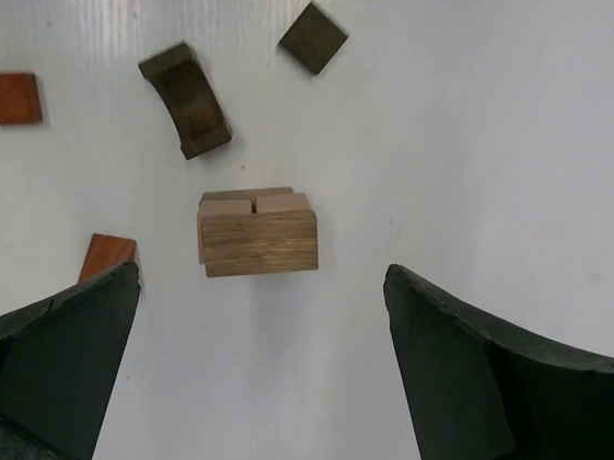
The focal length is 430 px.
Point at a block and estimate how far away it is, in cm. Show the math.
Location: (8, 95)
Edge pixels: (6, 74), (9, 124)
Size in pixels = sqrt((9 - 6)^2 + (124 - 74)^2) = 50 px
Actual size ≈ 2.9 cm
Distance from the camera = focal length * actual size / size in pixels = 430 * 2.9 / 50 = 24.9 cm
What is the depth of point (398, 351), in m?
0.13
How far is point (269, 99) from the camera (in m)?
0.27
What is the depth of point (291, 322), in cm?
32.2
